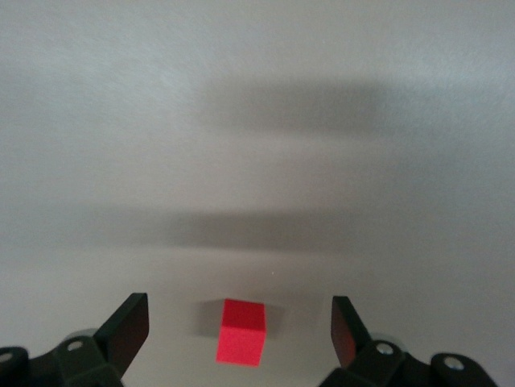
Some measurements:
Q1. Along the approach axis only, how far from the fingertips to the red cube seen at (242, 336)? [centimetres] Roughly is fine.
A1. Looks like 7 cm.

